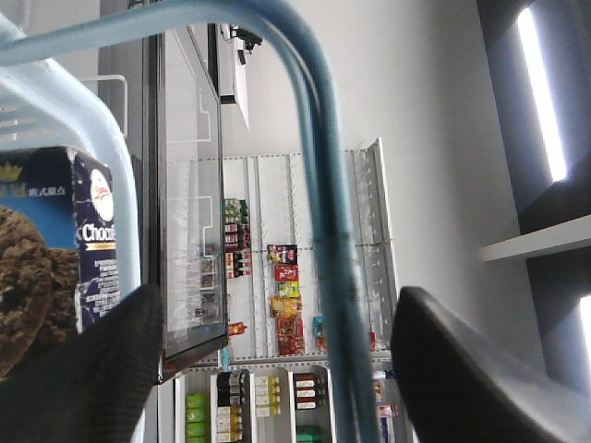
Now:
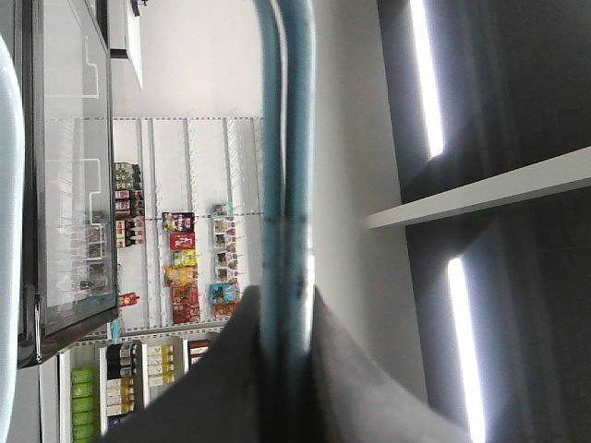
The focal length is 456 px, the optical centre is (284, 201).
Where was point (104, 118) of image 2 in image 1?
[215, 159]
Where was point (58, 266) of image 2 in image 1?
[175, 295]
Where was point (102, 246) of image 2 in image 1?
[214, 277]
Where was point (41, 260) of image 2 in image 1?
[162, 288]
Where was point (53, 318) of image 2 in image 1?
[170, 343]
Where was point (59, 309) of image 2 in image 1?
[175, 335]
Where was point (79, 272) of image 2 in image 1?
[193, 301]
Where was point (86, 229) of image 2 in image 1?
[199, 260]
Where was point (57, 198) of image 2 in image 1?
[176, 233]
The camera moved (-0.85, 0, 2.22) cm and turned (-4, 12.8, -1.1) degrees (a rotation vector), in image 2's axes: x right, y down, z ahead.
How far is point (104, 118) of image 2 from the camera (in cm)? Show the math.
Match in image 1: (215, 159)
Lens distortion: small
Without the rotation = (215, 159) rotated by (4, -12.8, 1.1) degrees = (105, 120)
Disparity in y = 120 - 118 = 2 px, too small to triangulate
Depth ≈ 154.6 cm
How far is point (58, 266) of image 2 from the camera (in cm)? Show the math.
Match in image 1: (175, 295)
Lens distortion: small
Without the rotation = (175, 295) rotated by (4, -12.8, 1.1) degrees = (60, 265)
Disparity in x = 60 - 58 = 2 px, too small to triangulate
Depth ≈ 91.1 cm
